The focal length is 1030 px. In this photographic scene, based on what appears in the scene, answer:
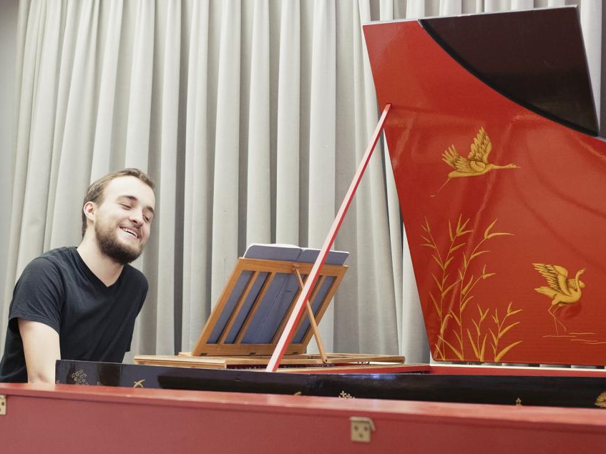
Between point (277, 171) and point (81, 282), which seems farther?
point (277, 171)

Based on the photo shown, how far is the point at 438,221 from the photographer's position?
91.4 inches

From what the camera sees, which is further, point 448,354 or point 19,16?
point 19,16

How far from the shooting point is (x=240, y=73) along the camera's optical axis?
3.71 meters

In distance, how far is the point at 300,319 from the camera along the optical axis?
225cm

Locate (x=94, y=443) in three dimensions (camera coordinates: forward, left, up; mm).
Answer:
(1802, 372, -386)

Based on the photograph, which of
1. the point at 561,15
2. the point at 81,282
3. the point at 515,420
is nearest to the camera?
the point at 515,420

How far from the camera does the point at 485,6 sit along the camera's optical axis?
11.1 feet

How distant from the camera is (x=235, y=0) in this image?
12.2ft

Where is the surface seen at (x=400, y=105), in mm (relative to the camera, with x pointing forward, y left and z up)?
(2293, -208, 262)

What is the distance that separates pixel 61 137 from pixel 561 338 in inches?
91.4

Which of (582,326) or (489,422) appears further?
(582,326)

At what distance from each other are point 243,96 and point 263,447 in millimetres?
2233

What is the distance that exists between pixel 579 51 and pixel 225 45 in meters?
1.84

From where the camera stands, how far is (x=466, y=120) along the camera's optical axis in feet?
7.32

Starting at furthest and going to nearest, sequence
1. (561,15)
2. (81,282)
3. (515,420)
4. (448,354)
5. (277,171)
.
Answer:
(277,171), (81,282), (448,354), (561,15), (515,420)

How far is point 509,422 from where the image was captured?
1520mm

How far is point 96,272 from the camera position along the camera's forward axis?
294 cm

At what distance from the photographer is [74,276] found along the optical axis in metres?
2.87

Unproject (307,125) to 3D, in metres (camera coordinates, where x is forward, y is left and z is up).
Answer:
(3.64, -0.01, 0.35)

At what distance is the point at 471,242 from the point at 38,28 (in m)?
2.37

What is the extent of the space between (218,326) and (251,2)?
165 cm

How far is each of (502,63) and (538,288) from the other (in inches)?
18.7
